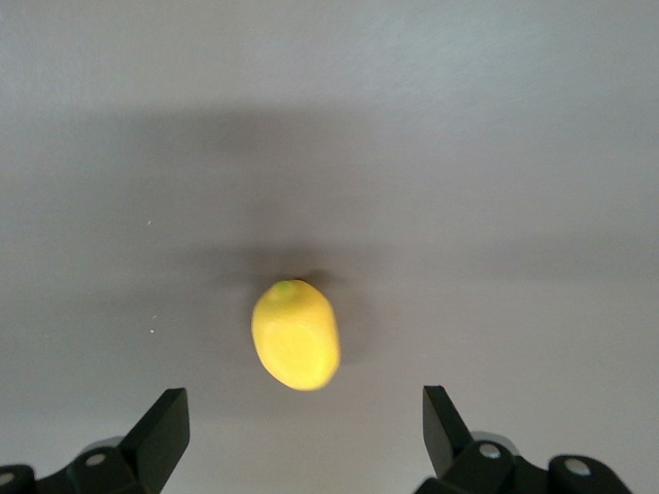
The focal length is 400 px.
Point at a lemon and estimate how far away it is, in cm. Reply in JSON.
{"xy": [296, 334], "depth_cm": 27.6}
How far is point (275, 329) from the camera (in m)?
0.276
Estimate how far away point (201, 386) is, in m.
0.358
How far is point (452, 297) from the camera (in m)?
0.319
